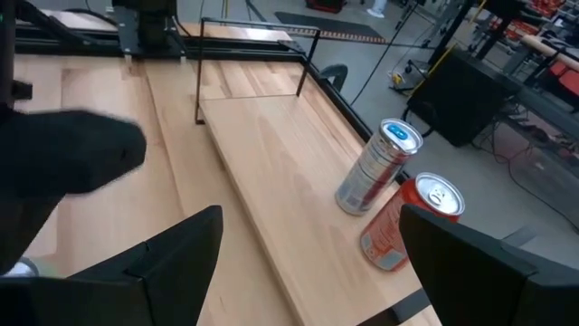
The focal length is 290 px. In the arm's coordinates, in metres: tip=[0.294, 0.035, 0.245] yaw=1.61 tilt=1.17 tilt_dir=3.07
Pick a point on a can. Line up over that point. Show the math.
Can: pixel (394, 143)
Where the gripper would land: below the image
Offset right in the image ~ 0.132 m
Offset up in the image ~ 0.182 m
Image right, in the arm's axes = (cos(yaw), sin(yaw)) = (cos(1.61), sin(1.61)) = (-0.039, 0.999)
Image up, in the arm's axes = (-sin(yaw), cos(yaw)) = (-0.999, -0.039)
Move = offset right * image right + offset up * image up = 0.132 * (-0.039, 0.999) + 0.182 * (-0.999, -0.039) = (-0.187, 0.125) m
New position = tip + move = (0.294, 0.035) + (-0.187, 0.125) = (0.107, 0.160) m
Length of the move = sqrt((-0.187)**2 + 0.125**2) = 0.225 m
Lined up already (within 0.02 m)? 0.225 >= 0.02, so no
